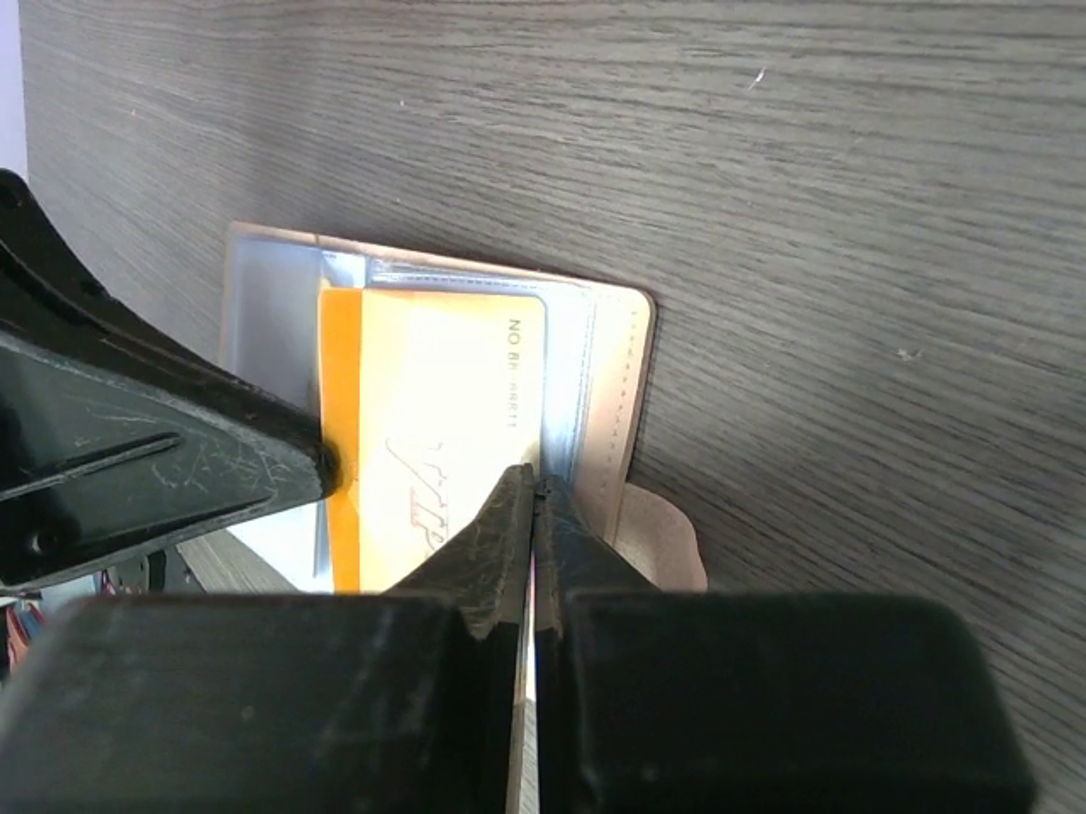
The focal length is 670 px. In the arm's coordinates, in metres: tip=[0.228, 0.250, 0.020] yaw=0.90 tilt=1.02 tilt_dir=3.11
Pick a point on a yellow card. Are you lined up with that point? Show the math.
Yellow card: at (450, 390)
Where the gripper would land, going straight down: (560, 480)
Gap right in the image: about -0.020 m
Gap up in the image: about 0.020 m
Image right, in the arm's axes = (cos(yaw), sin(yaw)) = (cos(0.90), sin(0.90)) = (0.622, 0.783)
Image up, in the arm's axes = (-sin(yaw), cos(yaw)) = (-0.783, 0.622)
Move = gap right * image right + gap up * image up = -0.020 * (0.622, 0.783) + 0.020 * (-0.783, 0.622) = (-0.028, -0.003) m
Goal = tip + move = (0.228, 0.250) + (-0.028, -0.003) = (0.200, 0.247) m
Length of the move = sqrt((-0.028)^2 + (-0.003)^2) = 0.028 m
Lined up (within 0.02 m)? 0.028 >= 0.02, so no
